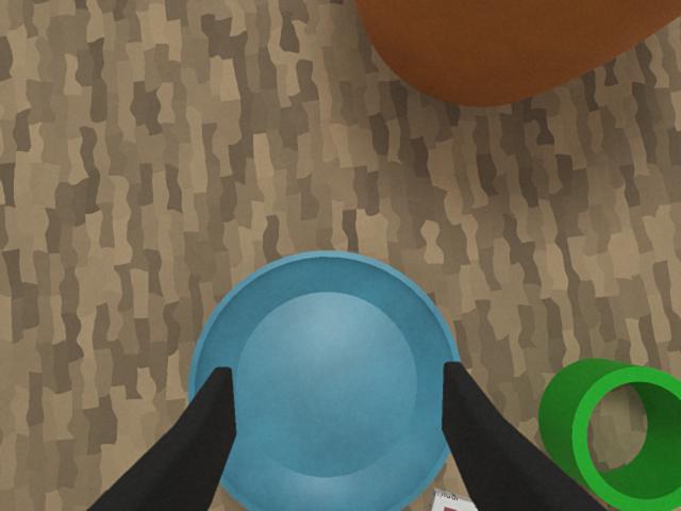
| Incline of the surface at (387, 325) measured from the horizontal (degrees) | 1 |
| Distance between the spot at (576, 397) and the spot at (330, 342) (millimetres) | 176 |
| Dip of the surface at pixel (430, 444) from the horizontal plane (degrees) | 37 |
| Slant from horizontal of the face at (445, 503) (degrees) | 1 |
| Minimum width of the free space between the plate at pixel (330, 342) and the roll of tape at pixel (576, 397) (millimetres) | 67 |
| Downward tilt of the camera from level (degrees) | 84 |
